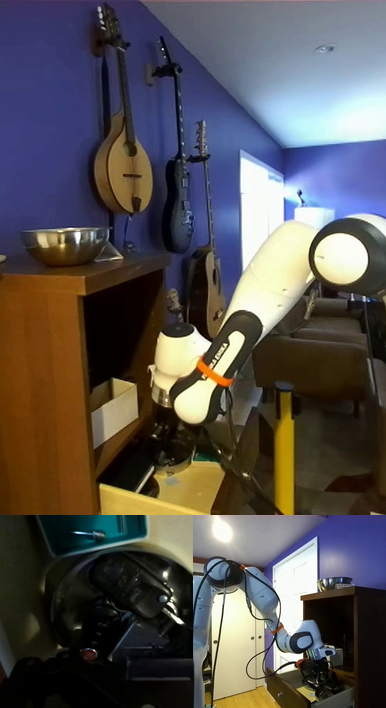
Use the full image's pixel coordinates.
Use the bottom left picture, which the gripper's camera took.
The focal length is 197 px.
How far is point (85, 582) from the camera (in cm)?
16.4
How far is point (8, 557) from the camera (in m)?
0.119
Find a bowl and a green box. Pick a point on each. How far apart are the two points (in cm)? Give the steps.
Bowl: pixel (74, 584), depth ≈ 16.6 cm
Green box: pixel (77, 543), depth ≈ 14.6 cm
Difference across the image ≈ 2.8 cm
Depth difference = 16.6 - 14.6 = 2.0 cm
Straight-line distance = √(difference across the image² + depth difference²) = √(2.8² + 2.0²) = 3.4 cm
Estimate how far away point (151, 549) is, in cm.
13.9
